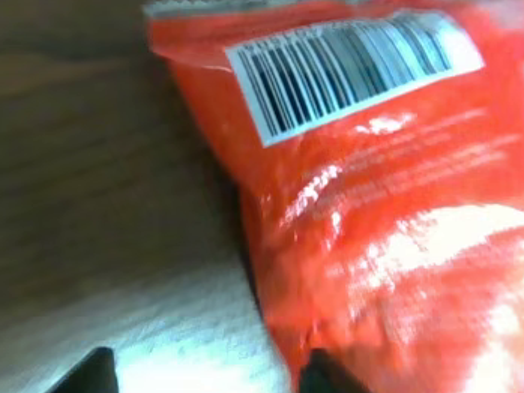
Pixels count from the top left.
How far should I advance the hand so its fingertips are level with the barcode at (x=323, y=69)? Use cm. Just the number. 1.6
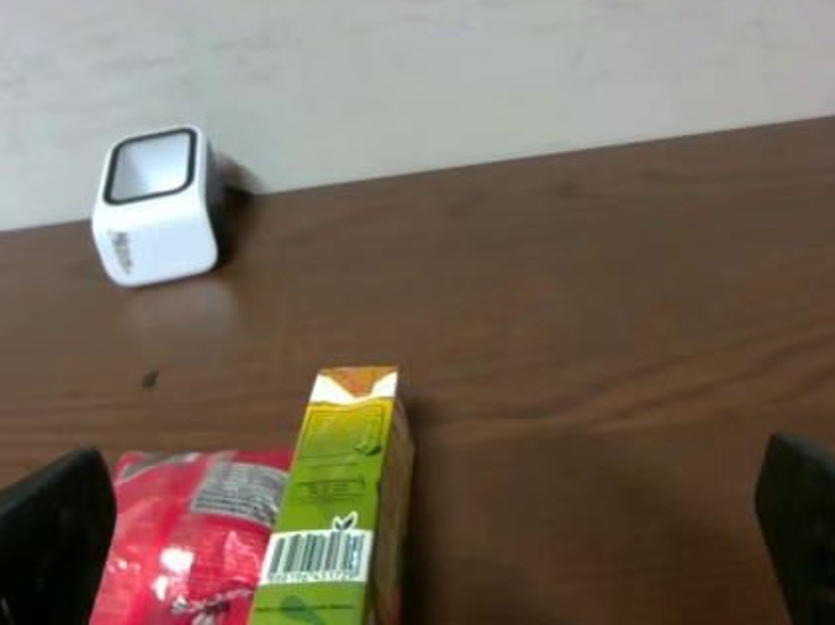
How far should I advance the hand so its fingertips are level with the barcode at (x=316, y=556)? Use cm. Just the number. 8.3
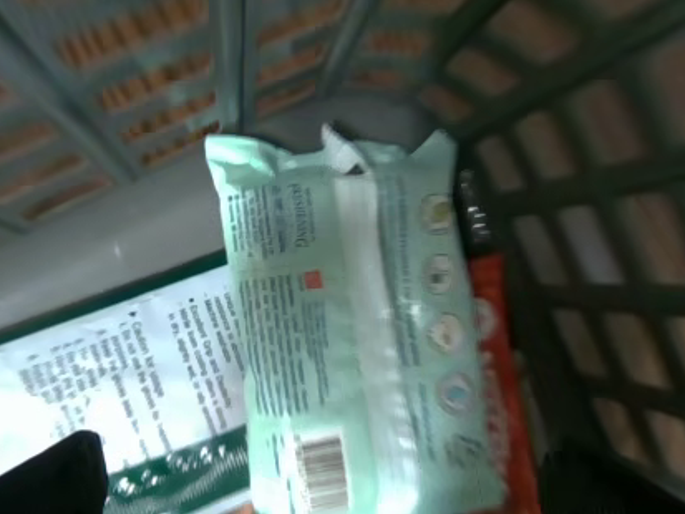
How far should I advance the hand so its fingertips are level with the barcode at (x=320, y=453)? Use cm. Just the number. 4.9
